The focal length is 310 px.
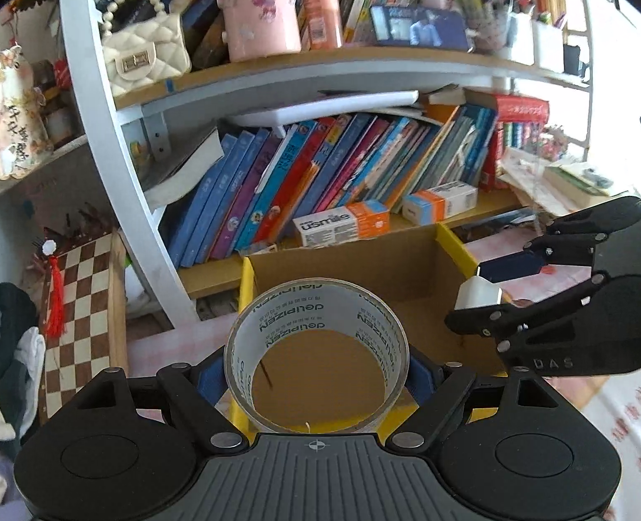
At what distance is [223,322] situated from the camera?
42.2 cm

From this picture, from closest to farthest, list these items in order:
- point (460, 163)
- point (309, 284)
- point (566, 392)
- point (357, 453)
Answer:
point (357, 453) → point (309, 284) → point (566, 392) → point (460, 163)

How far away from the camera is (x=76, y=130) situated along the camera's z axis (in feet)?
1.05

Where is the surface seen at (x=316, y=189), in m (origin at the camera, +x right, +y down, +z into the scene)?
(-0.005, -0.111, 0.478)

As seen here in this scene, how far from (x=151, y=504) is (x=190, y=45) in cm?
44.3

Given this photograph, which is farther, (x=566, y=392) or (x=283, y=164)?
(x=283, y=164)

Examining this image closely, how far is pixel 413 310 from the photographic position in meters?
0.39

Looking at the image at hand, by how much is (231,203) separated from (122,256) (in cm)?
18.9

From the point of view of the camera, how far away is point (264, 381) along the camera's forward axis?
0.33 metres

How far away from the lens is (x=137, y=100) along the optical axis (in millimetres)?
275

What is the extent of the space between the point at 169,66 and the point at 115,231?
0.823ft

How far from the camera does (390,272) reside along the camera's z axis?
374 millimetres

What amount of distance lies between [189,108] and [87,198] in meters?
0.29

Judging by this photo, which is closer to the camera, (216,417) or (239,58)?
(216,417)

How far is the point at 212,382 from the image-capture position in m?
0.11

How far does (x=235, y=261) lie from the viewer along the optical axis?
47.6 centimetres

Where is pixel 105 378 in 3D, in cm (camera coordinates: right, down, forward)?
(-6.8, 3.7, 7.6)
